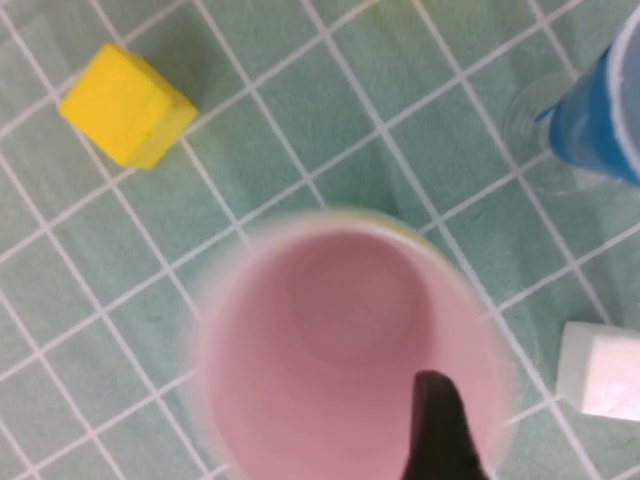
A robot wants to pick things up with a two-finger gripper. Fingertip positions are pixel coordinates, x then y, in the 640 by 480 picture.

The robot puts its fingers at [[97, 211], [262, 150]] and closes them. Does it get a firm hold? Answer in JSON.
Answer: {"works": false, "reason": "slips"}

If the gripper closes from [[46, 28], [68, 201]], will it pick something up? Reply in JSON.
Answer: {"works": false, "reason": "slips"}

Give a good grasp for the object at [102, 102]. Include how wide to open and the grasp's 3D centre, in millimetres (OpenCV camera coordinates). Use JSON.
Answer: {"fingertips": [[64, 155], [227, 86]], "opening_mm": 84, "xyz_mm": [-77, -59, 280]}

